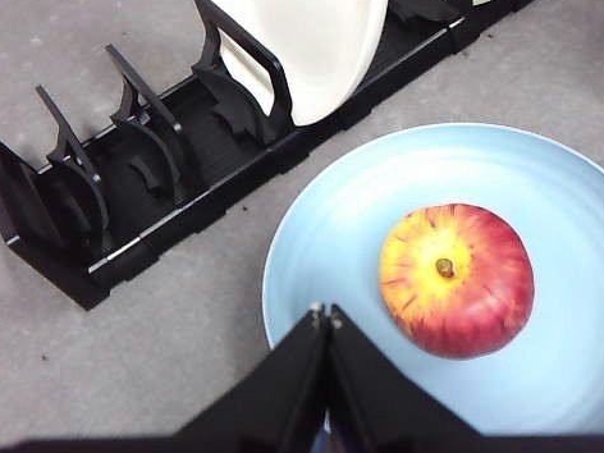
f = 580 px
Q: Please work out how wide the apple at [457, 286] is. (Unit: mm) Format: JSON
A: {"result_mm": 66}
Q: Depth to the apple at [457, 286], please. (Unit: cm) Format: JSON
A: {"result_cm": 25.1}
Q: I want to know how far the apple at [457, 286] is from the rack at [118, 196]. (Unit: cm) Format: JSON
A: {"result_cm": 24.2}
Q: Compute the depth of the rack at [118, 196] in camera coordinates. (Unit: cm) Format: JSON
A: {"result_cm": 38.8}
